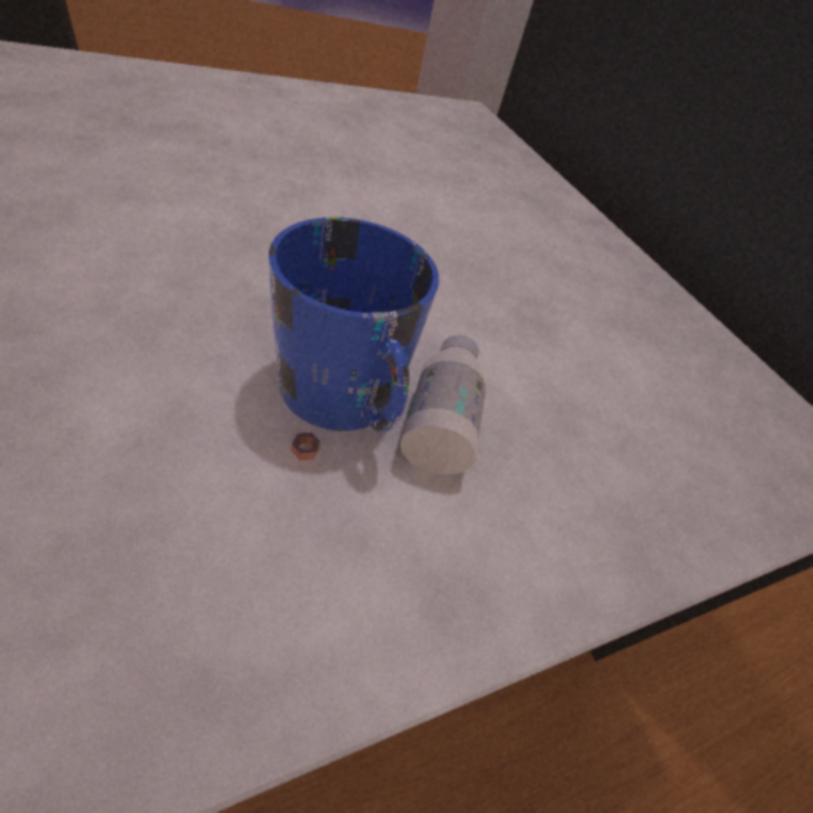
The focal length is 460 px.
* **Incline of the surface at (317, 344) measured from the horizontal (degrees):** 87°
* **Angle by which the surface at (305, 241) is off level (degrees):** 88°
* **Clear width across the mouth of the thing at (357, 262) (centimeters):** 9 centimeters
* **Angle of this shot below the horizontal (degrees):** 48°
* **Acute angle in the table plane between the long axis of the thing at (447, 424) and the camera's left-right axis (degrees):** 77°
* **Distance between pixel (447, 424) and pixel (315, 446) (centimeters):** 9 centimeters
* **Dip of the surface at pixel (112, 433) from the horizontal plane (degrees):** 0°
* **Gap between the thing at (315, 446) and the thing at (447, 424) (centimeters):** 5 centimeters
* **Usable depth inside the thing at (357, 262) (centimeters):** 10 centimeters
